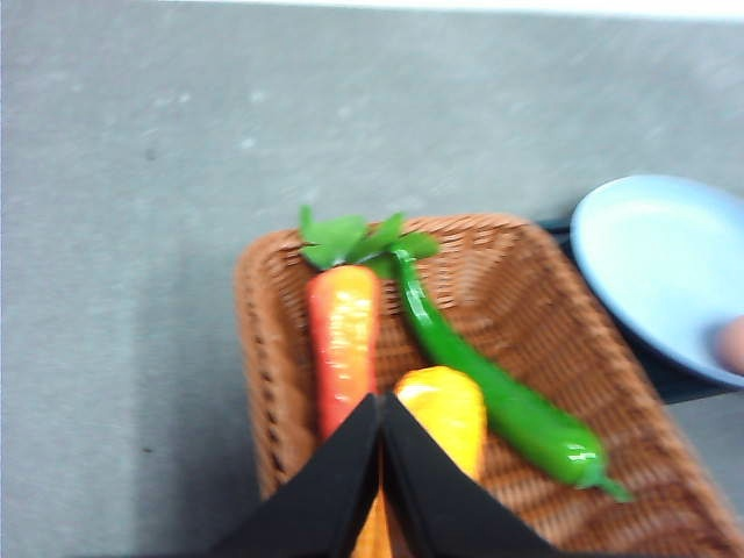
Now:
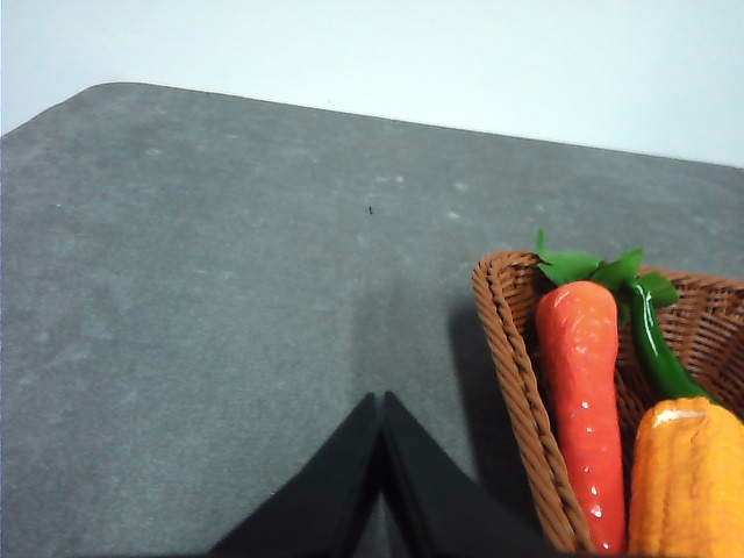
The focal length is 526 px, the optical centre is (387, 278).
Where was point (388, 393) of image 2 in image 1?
[177, 400]
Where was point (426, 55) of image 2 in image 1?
out of view
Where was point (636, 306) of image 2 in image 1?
[398, 271]
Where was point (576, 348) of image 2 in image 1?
[331, 344]
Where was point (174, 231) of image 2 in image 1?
out of view
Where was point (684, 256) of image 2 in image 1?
[482, 150]
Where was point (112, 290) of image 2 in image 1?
out of view
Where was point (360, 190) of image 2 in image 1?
[136, 125]
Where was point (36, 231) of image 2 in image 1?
out of view
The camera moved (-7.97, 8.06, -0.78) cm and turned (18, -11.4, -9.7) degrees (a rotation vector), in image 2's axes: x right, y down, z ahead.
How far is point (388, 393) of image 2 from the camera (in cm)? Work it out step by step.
Match in image 1: (177, 400)
Lens distortion: small
Without the rotation = (177, 400) rotated by (-18, 11.4, 9.7) degrees = (241, 546)
Disparity in y = 546 - 393 = 153 px
Pixels from centre = 546 - 278 = 268 px
Depth = (focal length × move down - pixels from centre × move ahead) / disparity = (526 × 8.06 - 268 × (-0.78)) / 153 = (4239.56 - (-209.04)) / 153 = 4448.6 / 153 = 29.1 cm
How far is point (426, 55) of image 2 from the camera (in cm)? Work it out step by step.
Match in image 1: out of view, so can't triangulate
Depth by eye ≈ 67.3 cm
